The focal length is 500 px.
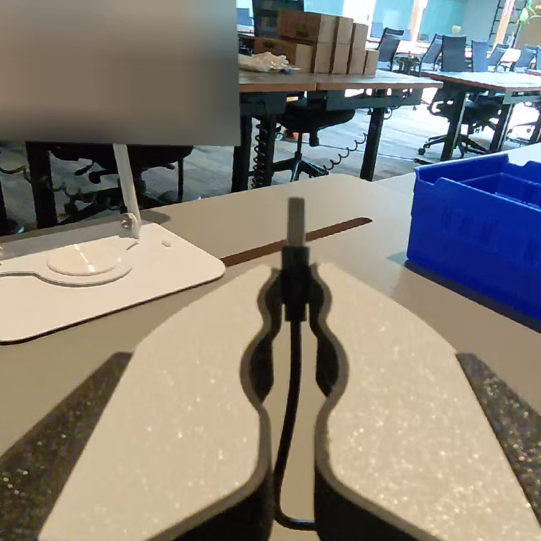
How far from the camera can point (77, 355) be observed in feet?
1.194

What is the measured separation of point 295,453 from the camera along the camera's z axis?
29.5 cm

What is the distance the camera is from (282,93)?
7.643ft

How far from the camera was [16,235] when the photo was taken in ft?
1.757

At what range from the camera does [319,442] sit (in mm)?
76

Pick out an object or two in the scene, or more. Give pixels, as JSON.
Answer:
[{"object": "USB cable", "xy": [293, 280]}]

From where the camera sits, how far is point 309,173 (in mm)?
3332
